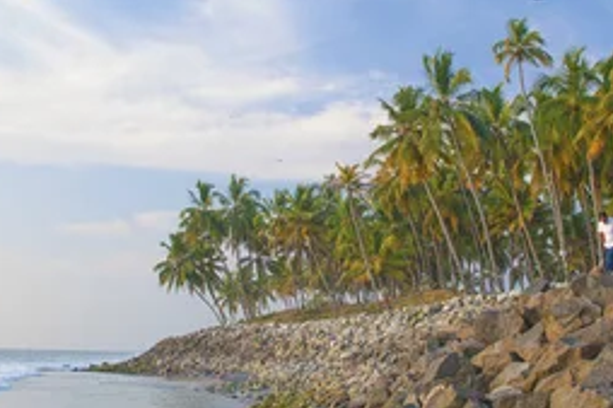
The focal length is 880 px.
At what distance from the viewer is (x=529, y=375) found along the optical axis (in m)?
10.9

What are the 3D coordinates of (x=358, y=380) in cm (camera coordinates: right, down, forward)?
(150, 504, 2568)

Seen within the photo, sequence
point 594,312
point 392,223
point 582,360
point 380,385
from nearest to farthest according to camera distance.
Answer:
point 582,360, point 594,312, point 380,385, point 392,223

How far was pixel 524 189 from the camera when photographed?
5636 cm

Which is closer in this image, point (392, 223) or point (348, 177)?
point (348, 177)

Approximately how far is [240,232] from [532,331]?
6533 cm

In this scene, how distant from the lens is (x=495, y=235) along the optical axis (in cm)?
6363

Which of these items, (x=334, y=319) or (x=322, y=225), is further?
(x=322, y=225)

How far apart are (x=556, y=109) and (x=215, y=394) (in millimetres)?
21189

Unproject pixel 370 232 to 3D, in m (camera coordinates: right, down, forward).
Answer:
(4.88, 2.15, 67.19)

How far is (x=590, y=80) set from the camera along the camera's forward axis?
1743 inches

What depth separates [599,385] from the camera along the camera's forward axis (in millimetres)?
8428

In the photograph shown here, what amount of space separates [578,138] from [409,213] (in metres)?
21.0

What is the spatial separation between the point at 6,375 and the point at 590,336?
48.6 metres

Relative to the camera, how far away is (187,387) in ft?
137

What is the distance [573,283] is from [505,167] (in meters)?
36.4

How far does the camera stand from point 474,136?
4263 centimetres

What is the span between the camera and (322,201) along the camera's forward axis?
2823 inches

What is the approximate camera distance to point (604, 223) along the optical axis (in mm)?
20716

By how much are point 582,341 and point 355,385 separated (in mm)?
14778

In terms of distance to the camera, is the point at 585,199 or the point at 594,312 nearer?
the point at 594,312

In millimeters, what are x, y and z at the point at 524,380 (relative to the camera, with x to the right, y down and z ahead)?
(2695, 2160, 10964)

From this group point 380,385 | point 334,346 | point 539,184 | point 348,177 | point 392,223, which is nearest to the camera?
point 380,385
